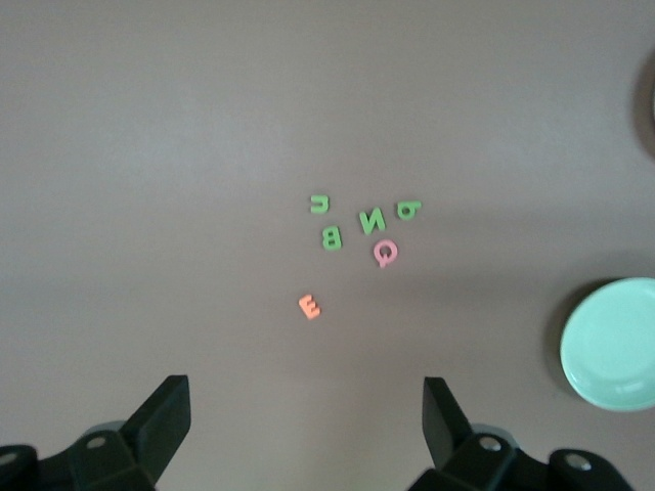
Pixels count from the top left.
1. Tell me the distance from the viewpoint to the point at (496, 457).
99 mm
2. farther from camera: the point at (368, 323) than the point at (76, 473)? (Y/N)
Y
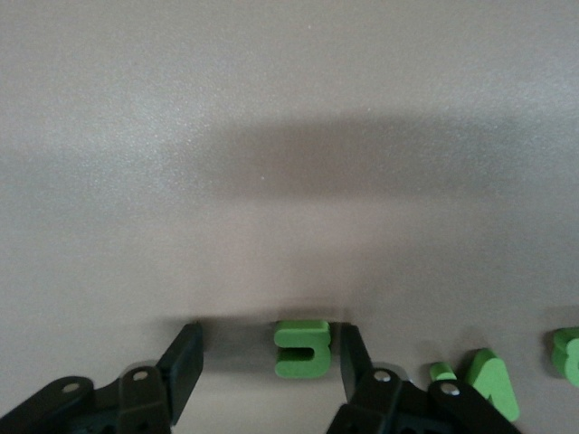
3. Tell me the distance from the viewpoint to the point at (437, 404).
99 mm
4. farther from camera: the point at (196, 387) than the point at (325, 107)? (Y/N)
Y
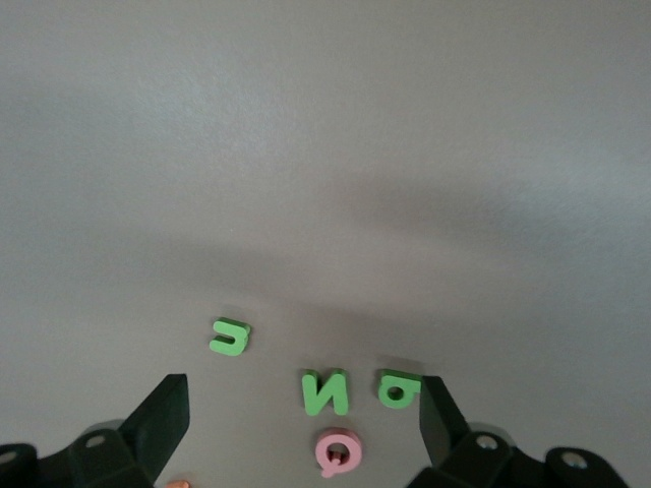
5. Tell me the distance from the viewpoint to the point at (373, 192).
251 mm
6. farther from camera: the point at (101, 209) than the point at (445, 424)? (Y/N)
Y
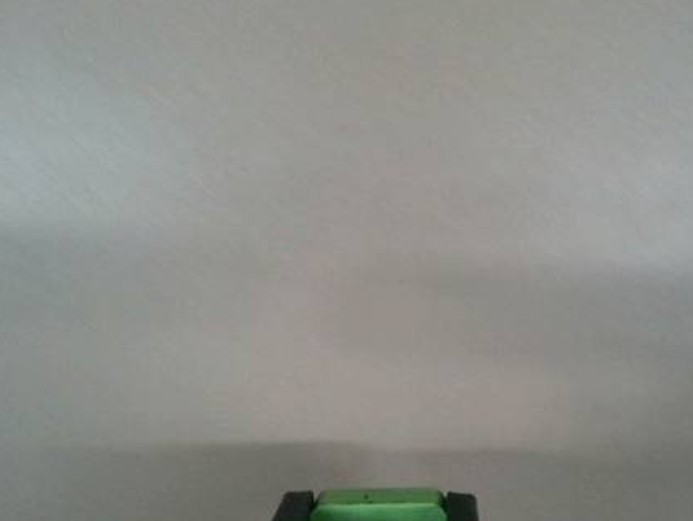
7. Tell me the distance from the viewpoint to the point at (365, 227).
202 mm
